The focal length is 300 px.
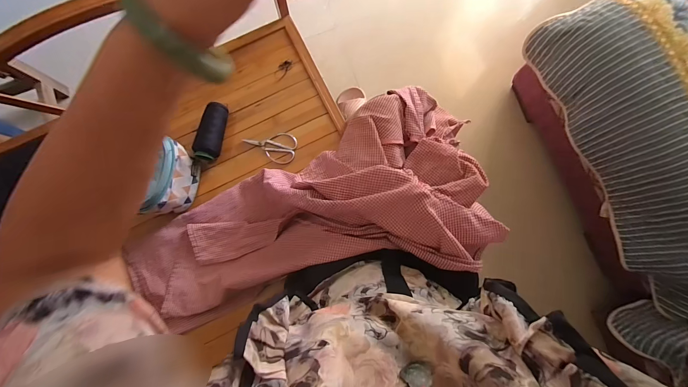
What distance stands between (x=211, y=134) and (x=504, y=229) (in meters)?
0.58

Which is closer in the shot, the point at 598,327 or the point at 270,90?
the point at 270,90

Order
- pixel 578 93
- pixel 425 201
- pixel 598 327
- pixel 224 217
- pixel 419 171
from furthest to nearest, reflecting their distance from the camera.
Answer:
1. pixel 598 327
2. pixel 578 93
3. pixel 224 217
4. pixel 419 171
5. pixel 425 201

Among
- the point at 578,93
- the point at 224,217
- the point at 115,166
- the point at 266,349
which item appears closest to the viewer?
the point at 115,166

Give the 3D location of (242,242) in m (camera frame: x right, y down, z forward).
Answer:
(-0.213, 0.102, 0.619)

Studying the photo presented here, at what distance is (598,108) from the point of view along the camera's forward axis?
681 mm

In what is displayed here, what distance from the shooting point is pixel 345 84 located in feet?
3.40

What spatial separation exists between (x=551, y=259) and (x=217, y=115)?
1.11m

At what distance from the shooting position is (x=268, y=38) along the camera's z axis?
712mm

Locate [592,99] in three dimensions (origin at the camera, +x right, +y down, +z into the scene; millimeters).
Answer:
(576, -218, 688)

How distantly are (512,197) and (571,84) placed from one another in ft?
1.52

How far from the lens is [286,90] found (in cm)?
69.6

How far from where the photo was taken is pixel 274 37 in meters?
0.71

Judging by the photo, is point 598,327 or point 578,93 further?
point 598,327

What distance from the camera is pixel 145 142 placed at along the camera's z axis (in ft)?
0.69

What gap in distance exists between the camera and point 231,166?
2.174 ft

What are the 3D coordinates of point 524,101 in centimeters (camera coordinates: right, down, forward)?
(58.3, -29.6, 95.7)

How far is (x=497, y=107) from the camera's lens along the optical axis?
1038mm

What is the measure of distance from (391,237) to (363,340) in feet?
0.76

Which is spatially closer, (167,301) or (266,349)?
(266,349)

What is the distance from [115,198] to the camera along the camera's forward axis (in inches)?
8.51

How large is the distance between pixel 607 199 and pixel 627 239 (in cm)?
10.2

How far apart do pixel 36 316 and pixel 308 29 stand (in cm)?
103.0
